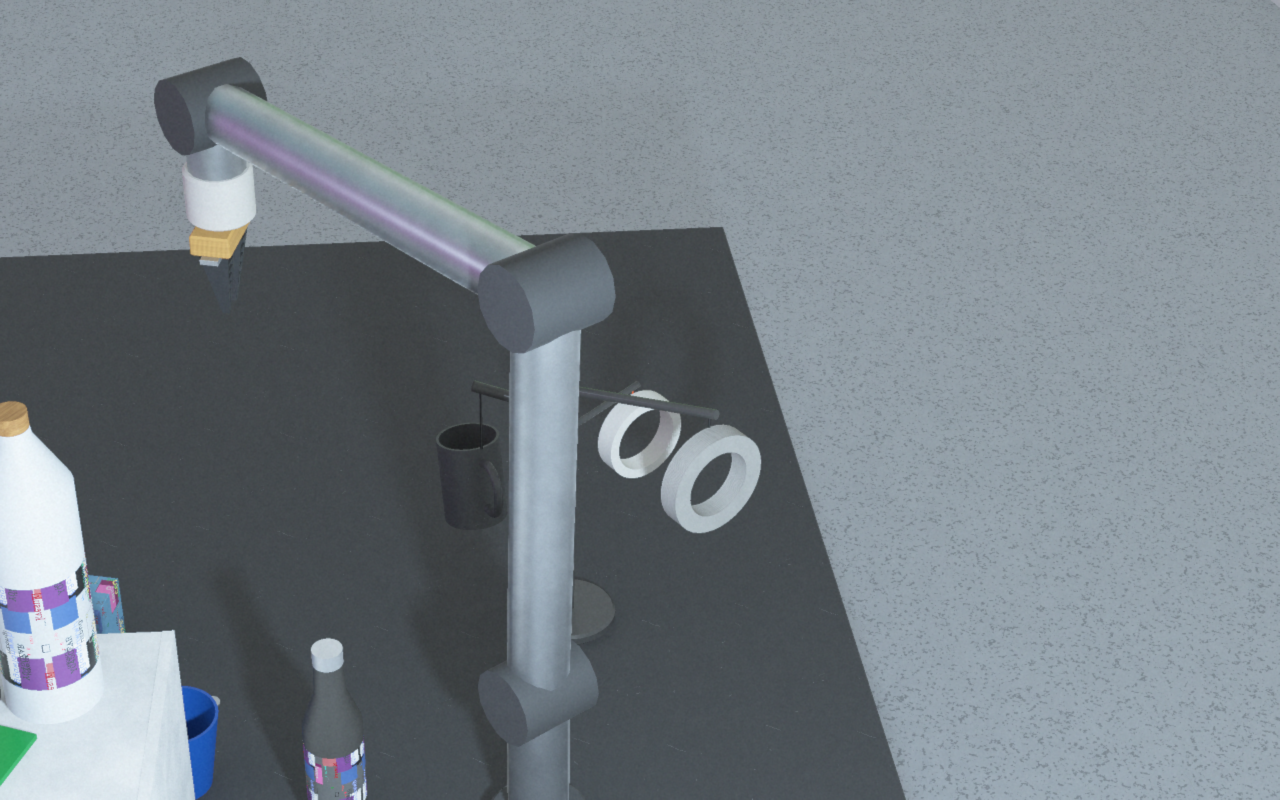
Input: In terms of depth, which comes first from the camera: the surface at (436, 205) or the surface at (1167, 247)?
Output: Looks like the surface at (436, 205).
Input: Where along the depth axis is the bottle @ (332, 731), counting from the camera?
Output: Somewhere near 2.13 metres.
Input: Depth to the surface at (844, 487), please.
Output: Maybe 3.96 metres.
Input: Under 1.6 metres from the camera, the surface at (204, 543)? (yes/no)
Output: no
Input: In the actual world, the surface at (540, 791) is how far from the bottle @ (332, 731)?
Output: I get 0.21 metres.
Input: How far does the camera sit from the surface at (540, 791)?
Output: 2.15 metres or so.
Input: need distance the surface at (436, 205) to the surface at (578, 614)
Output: My estimate is 0.71 metres.
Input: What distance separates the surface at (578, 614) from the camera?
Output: 2.50 metres or so.
